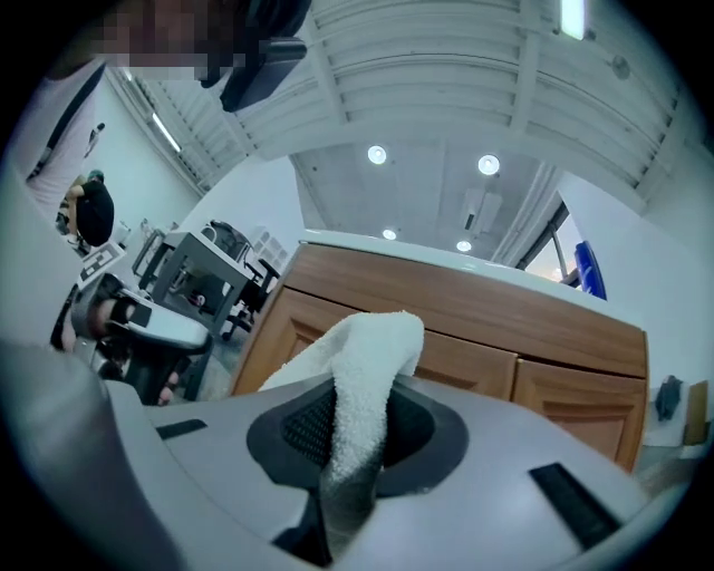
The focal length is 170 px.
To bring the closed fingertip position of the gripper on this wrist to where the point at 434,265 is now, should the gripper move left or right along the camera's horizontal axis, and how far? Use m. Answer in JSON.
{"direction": "right", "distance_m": 0.087}

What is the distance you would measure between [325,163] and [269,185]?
3268mm

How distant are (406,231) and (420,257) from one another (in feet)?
25.197

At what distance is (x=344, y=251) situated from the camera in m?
0.211

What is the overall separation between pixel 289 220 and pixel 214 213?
2407 mm

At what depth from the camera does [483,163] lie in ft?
10.143

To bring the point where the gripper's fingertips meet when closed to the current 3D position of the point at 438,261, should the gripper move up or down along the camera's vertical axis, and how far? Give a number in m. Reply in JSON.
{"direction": "up", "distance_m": 0.082}

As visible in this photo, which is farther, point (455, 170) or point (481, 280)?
point (455, 170)

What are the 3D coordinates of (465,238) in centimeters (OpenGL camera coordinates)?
(419.3, 198.5, -601.7)

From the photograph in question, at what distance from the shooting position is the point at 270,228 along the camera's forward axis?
11.838 ft

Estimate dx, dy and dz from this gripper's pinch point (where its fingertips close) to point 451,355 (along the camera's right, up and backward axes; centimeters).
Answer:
(8.6, -0.7, -2.6)

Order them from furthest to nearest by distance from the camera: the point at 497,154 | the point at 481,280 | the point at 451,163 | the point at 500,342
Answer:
the point at 451,163, the point at 497,154, the point at 481,280, the point at 500,342

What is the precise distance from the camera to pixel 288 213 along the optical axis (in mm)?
4156

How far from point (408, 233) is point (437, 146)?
12.728 ft

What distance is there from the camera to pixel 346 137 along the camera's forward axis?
1695 mm

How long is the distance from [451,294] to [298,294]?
6.77 inches

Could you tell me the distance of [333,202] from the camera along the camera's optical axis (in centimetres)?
718.1

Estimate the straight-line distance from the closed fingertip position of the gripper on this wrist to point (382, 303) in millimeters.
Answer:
78

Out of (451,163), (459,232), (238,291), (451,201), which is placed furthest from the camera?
(459,232)

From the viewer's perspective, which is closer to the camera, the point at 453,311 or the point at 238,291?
the point at 453,311

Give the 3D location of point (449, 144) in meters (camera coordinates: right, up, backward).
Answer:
(2.399, 3.921, -3.484)

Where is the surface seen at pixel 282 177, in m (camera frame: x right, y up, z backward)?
(-1.887, 2.640, -3.432)

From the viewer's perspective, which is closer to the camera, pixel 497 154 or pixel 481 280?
pixel 481 280

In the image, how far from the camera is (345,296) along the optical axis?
183mm

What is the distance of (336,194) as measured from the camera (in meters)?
6.664

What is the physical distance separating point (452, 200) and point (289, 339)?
21.748 feet

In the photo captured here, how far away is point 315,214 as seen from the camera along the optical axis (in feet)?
26.833
